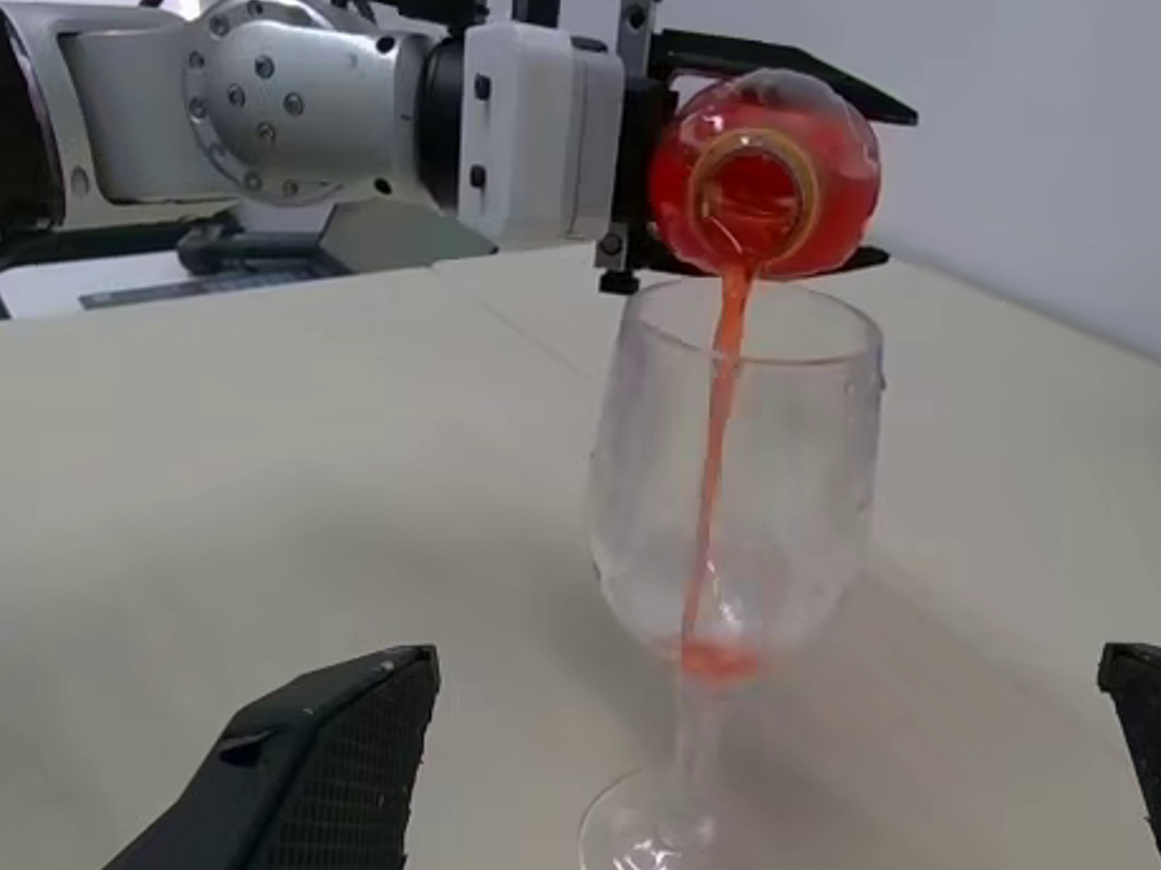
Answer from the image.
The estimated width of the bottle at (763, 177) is 6 cm.
